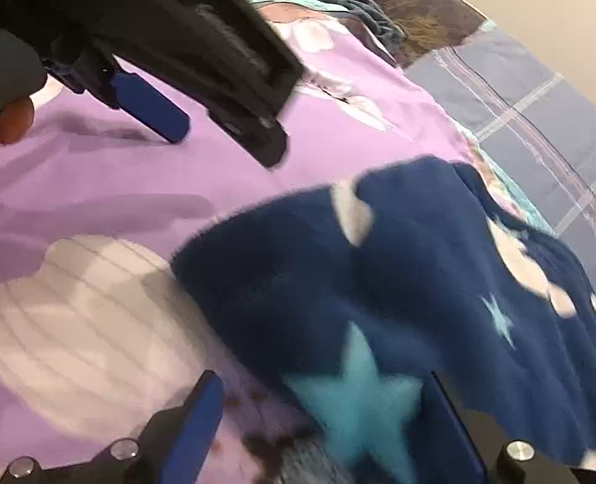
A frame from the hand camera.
### Say which is more distant from the camera: pixel x=424, y=28 or pixel x=355, y=321.
pixel x=424, y=28

### Depth estimate for pixel x=216, y=483, please. Give it in mm. Just the number.
100

### i need the depth for pixel x=95, y=128
Give it in mm. Just the number.
188

### dist pixel x=24, y=347 to pixel x=216, y=483 in mm? Just the number.
79

### Find the distance between pixel x=305, y=341 and the camera. Give it in mm. Just the number.
126

### Where along the depth axis is pixel x=317, y=307, counting from the camera in mm? Just the number.
132

